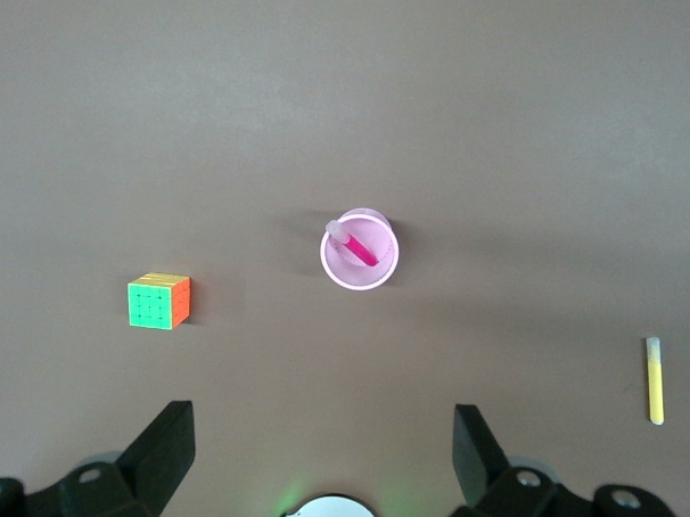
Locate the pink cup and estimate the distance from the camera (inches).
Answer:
(377,281), 20.3 in
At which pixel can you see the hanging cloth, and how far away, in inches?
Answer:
I don't see any hanging cloth in this image.
